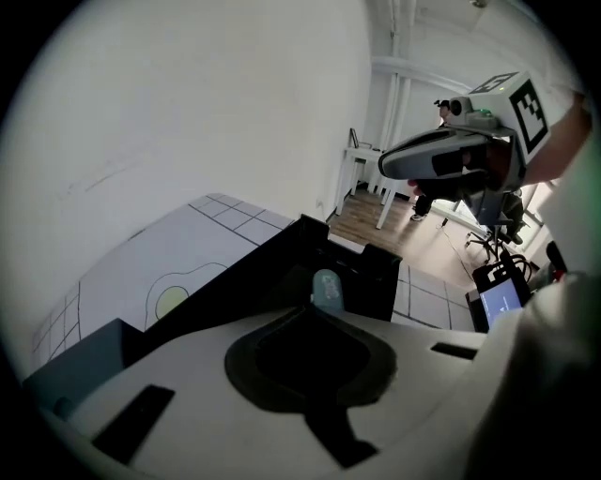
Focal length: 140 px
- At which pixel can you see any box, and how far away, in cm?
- (362,277), 16.2 cm
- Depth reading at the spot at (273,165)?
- Close to 48.6 cm.
